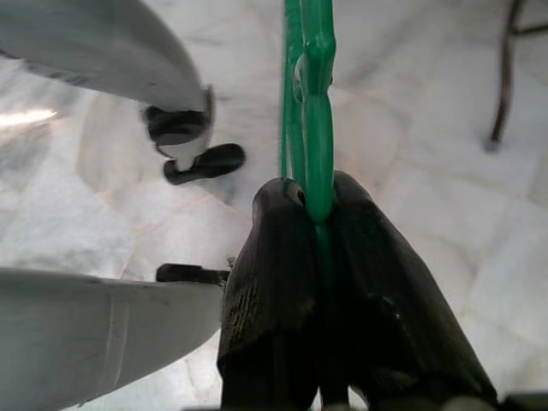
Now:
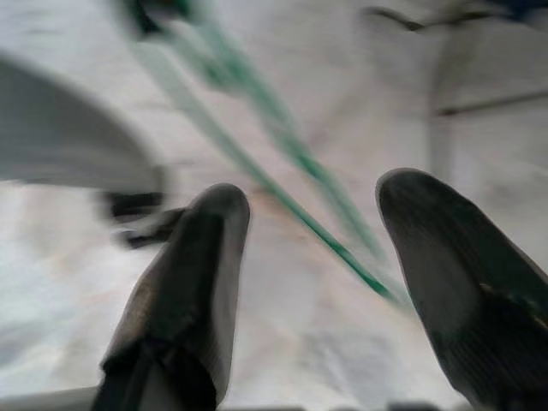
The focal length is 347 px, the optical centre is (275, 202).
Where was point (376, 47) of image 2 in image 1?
out of view
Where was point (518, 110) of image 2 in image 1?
out of view
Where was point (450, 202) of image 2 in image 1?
on the gripper
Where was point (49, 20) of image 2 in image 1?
out of view
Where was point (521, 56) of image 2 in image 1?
out of view
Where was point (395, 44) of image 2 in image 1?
out of view
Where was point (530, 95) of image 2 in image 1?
out of view
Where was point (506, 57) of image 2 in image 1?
out of view
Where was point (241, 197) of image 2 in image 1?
on the gripper
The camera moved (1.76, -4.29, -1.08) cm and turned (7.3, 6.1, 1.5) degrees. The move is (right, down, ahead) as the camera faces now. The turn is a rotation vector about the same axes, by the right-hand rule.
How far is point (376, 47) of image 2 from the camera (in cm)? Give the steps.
Match in image 1: out of view, so can't triangulate
Depth by eye ≈ 86.8 cm
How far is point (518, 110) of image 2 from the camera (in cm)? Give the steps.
Match in image 1: out of view, so can't triangulate
Depth by eye ≈ 81.5 cm
